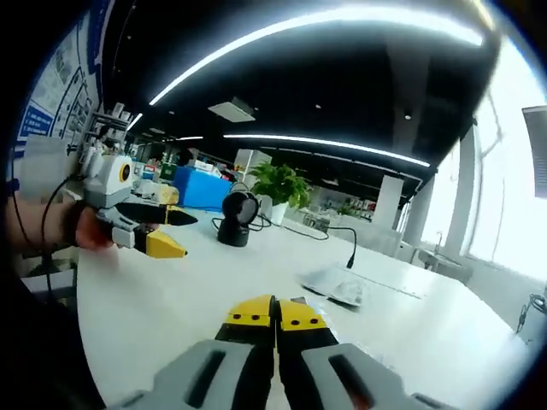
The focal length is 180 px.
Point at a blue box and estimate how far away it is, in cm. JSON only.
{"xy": [203, 190], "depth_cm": 67.0}
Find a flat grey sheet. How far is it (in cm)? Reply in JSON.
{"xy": [332, 284], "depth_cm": 32.8}
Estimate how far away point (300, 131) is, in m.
4.19
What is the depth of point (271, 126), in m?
4.37
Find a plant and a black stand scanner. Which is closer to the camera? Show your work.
Plant: pixel (277, 184), depth ~ 89.9 cm
Black stand scanner: pixel (232, 215), depth ~ 42.2 cm
Depths: 42.2 < 89.9
Closer: black stand scanner
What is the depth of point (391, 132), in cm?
279.0
